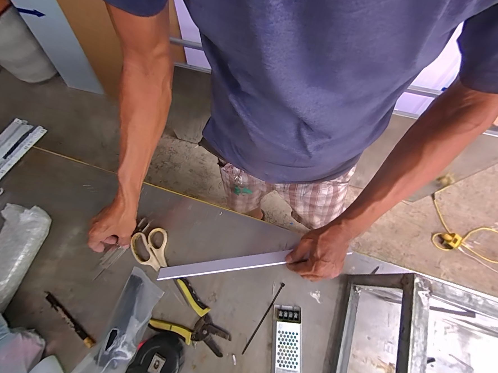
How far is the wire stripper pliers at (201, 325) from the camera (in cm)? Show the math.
Edge pixels: (150, 318), (223, 356)
Actual size parallel to the image plane ≈ 15.8 cm
Size in the image = sqrt((223 - 150)^2 + (356 - 318)^2) = 82 px
Focal length ≈ 220 px
Distance from the camera = focal length * actual size / size in the image = 220 * 15.8 / 82 = 42.4 cm
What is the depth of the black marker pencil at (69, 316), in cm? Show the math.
Edge pixels: (44, 291), (93, 346)
Actual size parallel to the image plane ≈ 14.6 cm
Size in the image = sqrt((93 - 44)^2 + (346 - 291)^2) = 74 px
Distance from the camera = focal length * actual size / size in the image = 220 * 14.6 / 74 = 43.4 cm
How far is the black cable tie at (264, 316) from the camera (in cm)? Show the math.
Edge pixels: (283, 283), (242, 354)
Actual size parallel to the image plane ≈ 16.3 cm
Size in the image = sqrt((283 - 242)^2 + (354 - 283)^2) = 82 px
Distance from the camera = focal length * actual size / size in the image = 220 * 16.3 / 82 = 43.7 cm
